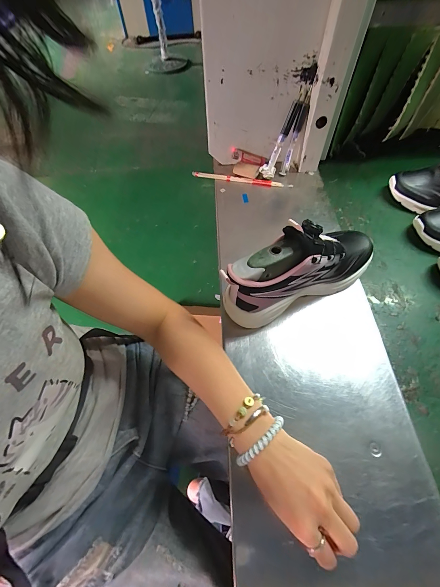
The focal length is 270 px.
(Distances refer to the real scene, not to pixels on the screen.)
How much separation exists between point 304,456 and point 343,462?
8.4 centimetres

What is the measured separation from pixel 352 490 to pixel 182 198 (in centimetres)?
170.3

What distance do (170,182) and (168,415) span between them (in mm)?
1733

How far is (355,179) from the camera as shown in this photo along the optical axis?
641mm

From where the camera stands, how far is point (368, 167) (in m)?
0.649

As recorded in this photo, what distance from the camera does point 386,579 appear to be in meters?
0.276

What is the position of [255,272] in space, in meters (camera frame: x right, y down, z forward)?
(0.044, -0.026, 0.341)

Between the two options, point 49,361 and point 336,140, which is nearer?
point 49,361

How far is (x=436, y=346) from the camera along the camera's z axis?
1.411 feet

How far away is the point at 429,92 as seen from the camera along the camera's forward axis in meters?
0.547

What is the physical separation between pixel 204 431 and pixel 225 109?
1.979 ft

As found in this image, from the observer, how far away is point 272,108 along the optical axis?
1.774 ft

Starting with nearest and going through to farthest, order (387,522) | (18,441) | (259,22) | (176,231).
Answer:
(18,441)
(387,522)
(259,22)
(176,231)

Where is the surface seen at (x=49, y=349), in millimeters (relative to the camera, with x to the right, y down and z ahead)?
(-146, 47, 235)

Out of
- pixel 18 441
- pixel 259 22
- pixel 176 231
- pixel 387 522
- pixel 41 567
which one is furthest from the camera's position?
pixel 176 231

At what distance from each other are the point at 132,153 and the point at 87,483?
212.0cm

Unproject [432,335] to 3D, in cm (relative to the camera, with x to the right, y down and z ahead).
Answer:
(34.1, 6.7, 44.0)

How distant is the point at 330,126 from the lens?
0.532 meters

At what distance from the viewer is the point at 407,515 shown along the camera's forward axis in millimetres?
299

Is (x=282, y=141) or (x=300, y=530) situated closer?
(x=300, y=530)

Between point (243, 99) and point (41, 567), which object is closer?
point (41, 567)

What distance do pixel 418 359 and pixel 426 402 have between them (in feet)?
0.207

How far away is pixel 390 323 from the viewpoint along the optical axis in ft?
1.474
